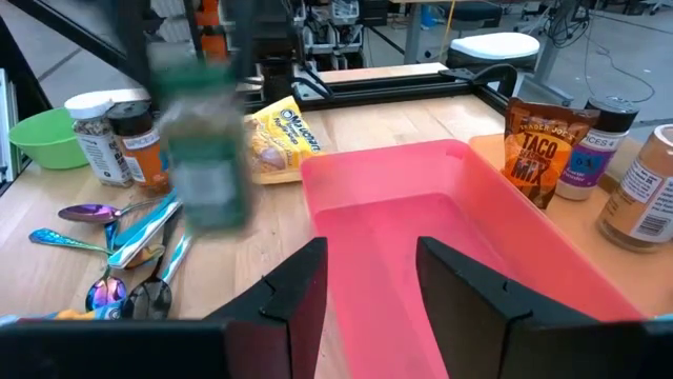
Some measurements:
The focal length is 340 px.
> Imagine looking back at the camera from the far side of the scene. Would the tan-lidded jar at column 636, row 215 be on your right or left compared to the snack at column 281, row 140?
left
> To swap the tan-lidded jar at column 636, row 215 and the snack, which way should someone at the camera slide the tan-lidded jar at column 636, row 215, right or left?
left
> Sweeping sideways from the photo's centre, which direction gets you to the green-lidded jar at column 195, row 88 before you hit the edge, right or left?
left
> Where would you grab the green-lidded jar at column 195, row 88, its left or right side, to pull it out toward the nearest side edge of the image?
left
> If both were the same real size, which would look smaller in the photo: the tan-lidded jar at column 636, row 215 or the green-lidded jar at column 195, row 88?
the tan-lidded jar
